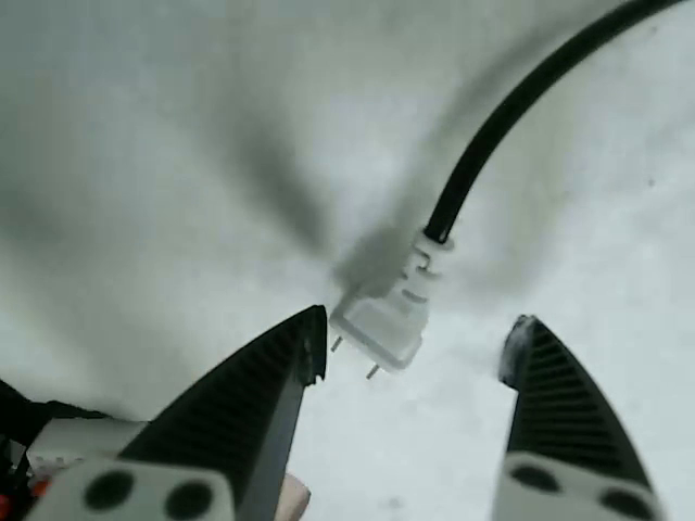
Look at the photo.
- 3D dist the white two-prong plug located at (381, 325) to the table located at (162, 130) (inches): 2.7
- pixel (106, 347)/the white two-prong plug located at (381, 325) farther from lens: pixel (106, 347)
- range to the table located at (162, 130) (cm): 11.3
